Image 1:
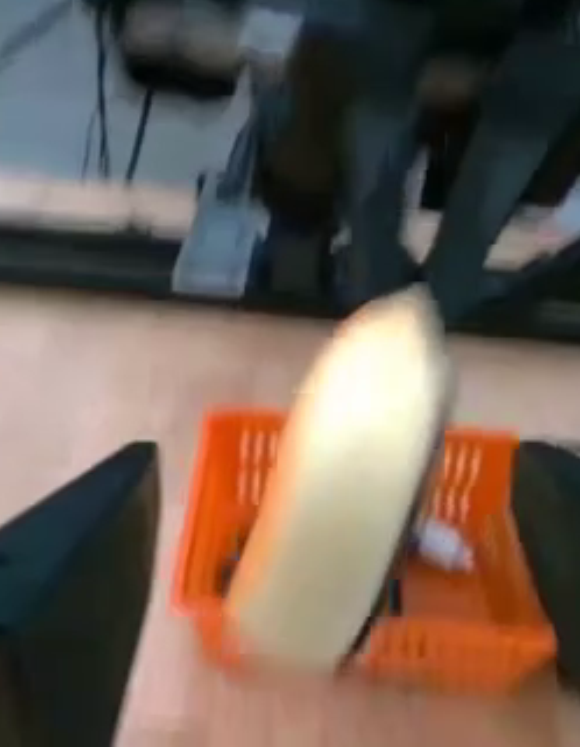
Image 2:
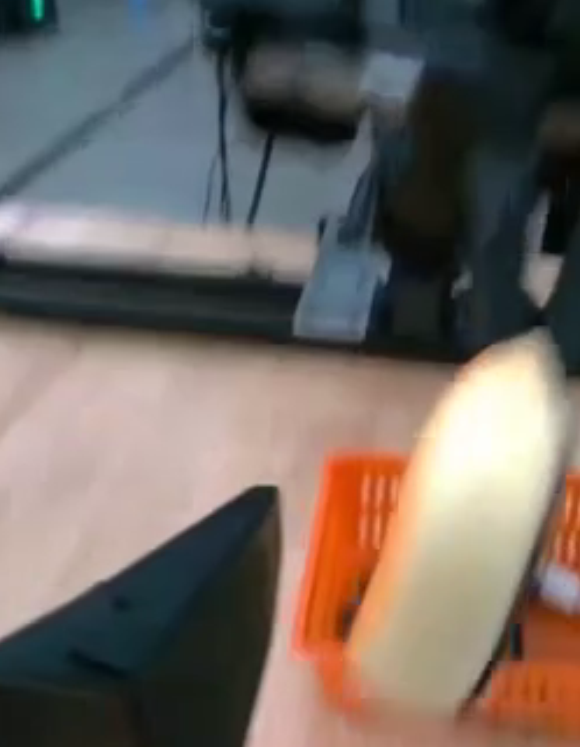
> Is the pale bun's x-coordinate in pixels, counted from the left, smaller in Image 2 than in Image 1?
No
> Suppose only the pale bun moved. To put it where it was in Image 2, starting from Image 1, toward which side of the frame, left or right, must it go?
Right
